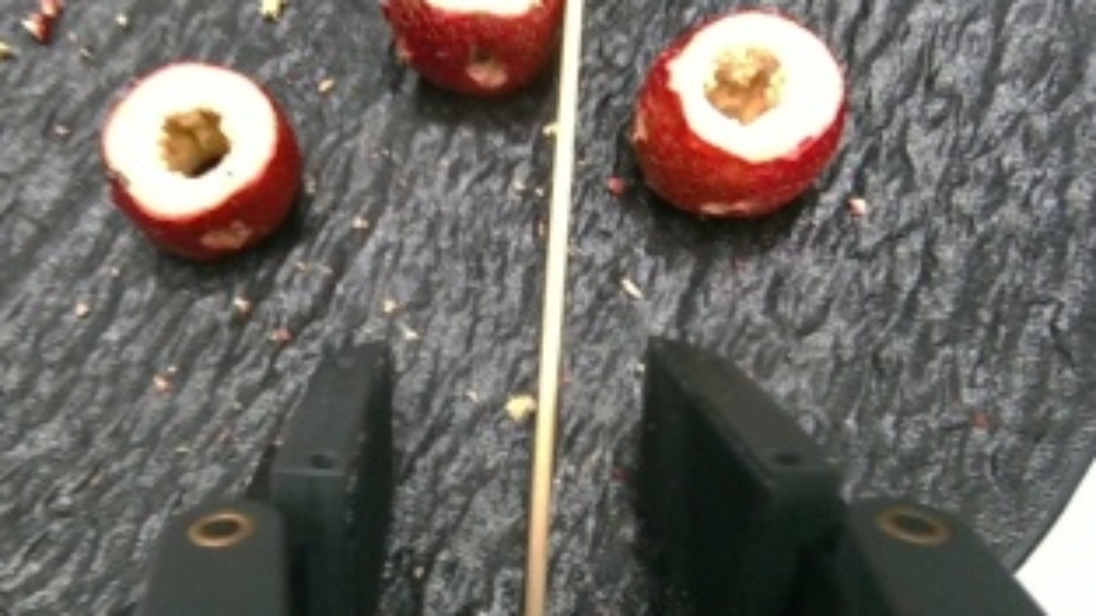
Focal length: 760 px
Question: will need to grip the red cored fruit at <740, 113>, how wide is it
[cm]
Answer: 3.0 centimeters

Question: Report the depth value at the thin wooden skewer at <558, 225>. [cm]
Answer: 12.8 centimeters

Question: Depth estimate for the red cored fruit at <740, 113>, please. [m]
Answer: 0.117 meters

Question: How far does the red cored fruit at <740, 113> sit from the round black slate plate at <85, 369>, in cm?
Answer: 11.0 centimeters

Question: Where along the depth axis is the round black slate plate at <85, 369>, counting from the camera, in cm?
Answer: 12.1 centimeters

